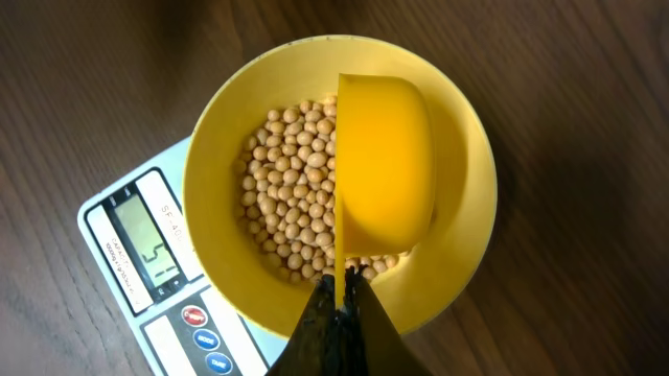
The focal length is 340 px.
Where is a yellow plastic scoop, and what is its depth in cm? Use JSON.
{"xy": [384, 188], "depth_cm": 8.9}
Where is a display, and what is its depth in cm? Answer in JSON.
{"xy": [133, 215], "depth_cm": 18.9}
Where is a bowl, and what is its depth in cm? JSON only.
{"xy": [291, 74], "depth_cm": 14.1}
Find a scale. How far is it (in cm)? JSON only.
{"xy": [199, 339], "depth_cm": 18.5}
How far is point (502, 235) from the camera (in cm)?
20.7
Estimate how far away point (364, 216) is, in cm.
9.1
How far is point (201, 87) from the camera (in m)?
0.21
